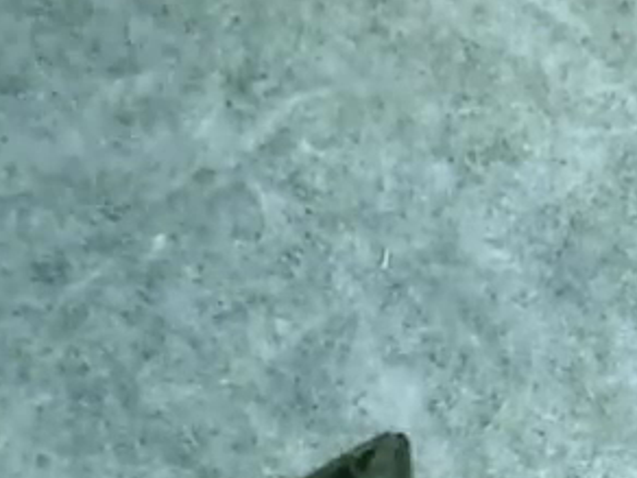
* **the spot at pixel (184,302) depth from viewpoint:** 162 millimetres.
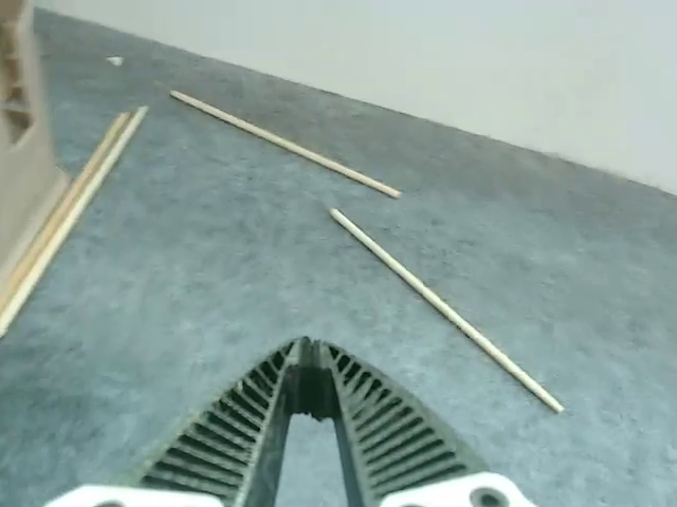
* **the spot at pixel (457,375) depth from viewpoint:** 277 millimetres.
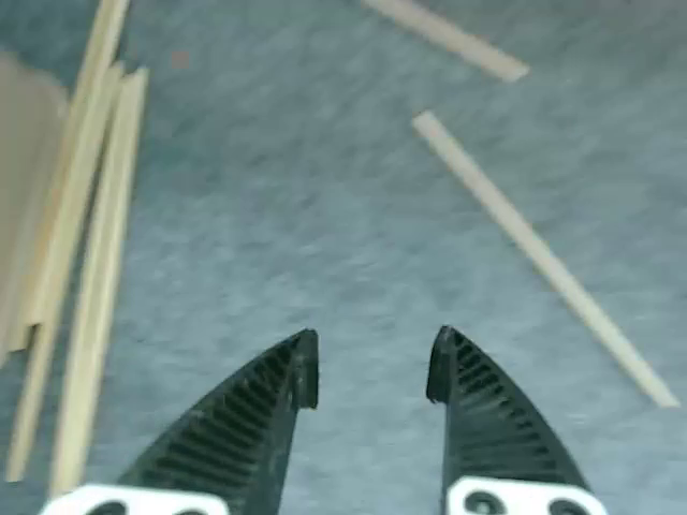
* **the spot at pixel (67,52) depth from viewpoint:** 247 millimetres.
